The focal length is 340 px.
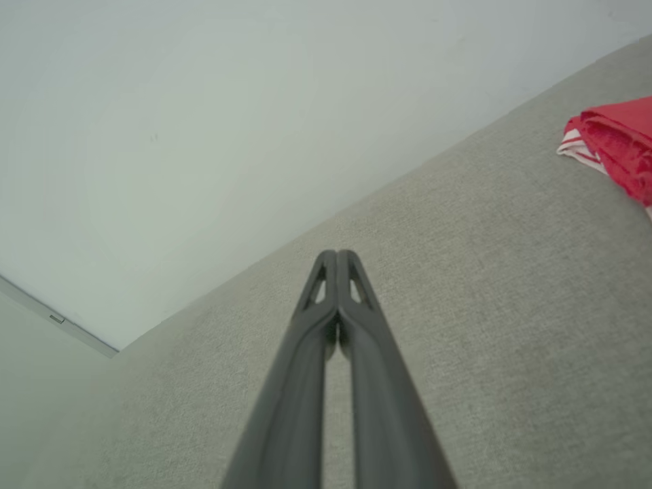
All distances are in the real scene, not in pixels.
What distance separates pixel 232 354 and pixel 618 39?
28.46 inches

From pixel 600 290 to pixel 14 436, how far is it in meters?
1.175

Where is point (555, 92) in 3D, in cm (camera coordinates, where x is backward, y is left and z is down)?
(-35.6, -25.8, -17.1)

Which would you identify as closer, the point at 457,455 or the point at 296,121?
the point at 457,455

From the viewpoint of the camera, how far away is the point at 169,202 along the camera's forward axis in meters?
0.714

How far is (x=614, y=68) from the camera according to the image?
319mm

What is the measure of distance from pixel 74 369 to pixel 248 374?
3.056 feet

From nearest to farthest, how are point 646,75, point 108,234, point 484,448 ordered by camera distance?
point 484,448 < point 646,75 < point 108,234

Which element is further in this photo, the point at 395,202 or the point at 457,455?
the point at 395,202

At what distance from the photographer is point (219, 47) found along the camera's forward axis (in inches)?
21.30

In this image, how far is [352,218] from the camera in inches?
17.00

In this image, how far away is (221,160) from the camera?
0.651m

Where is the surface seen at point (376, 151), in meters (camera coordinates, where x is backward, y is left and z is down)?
(-0.615, -0.094, -0.176)

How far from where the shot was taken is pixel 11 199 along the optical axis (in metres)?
0.744

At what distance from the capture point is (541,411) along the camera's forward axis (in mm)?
154

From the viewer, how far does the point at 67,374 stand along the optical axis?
92.2 centimetres

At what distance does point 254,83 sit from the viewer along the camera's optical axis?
0.567 meters

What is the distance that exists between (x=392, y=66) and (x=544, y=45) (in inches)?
9.44

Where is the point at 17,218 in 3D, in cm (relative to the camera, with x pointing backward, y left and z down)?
(-77.4, 73.4, -6.2)

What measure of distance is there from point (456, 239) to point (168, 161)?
1.965 ft

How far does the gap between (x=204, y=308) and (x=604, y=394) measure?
0.497 meters

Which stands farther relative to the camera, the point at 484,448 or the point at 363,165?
the point at 363,165

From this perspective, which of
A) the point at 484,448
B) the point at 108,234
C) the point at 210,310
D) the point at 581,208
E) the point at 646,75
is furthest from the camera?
the point at 108,234
